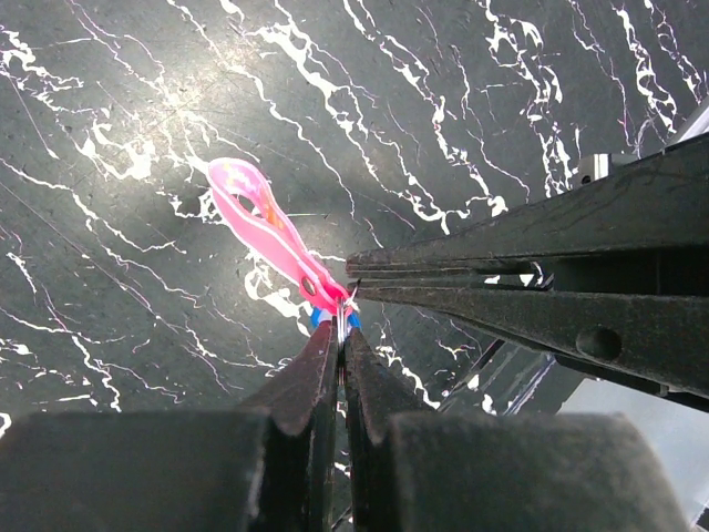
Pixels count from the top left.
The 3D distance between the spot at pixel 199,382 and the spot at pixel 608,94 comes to 450 millimeters.
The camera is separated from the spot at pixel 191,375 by 310 millimeters.
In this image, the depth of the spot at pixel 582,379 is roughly 474 millimeters.
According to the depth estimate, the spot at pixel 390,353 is 372 millimeters from the camera.
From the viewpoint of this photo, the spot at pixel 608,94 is 415 millimeters away.
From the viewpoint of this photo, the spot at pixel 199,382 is 313 millimeters away.
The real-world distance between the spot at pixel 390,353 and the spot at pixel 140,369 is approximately 194 millimeters.
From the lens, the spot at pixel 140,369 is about 296 millimeters away.
